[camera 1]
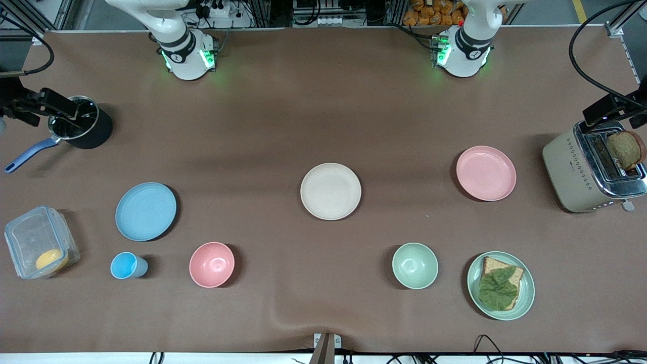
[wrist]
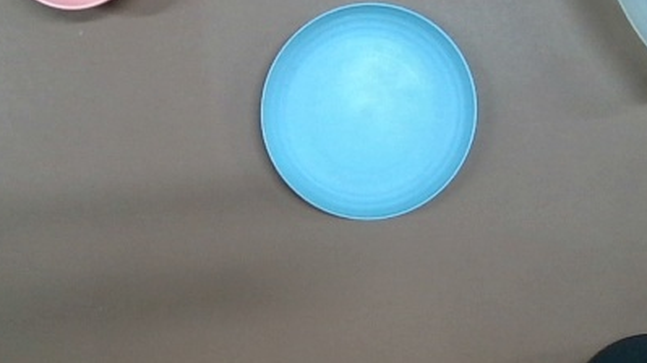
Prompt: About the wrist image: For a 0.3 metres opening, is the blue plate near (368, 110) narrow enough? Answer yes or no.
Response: yes

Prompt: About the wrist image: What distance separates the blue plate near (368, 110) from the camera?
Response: Roughly 0.596 metres.

